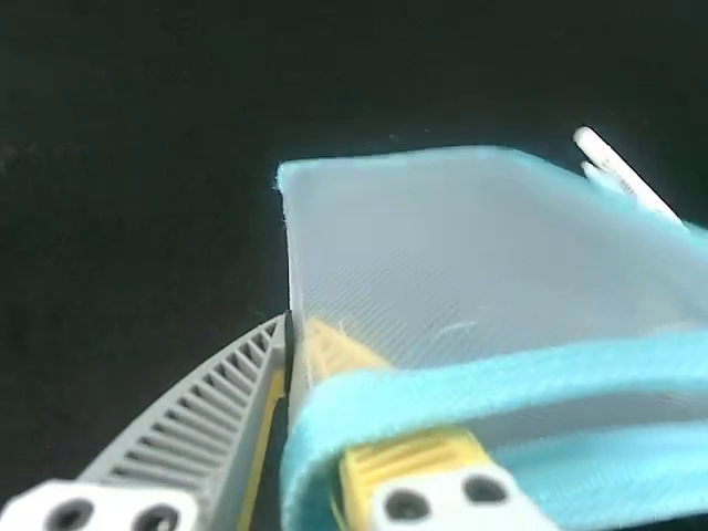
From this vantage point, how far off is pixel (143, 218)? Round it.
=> 29 centimeters
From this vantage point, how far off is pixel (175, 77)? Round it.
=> 33 centimeters
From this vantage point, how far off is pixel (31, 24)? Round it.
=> 34 centimeters
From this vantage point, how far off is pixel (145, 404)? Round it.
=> 26 centimeters
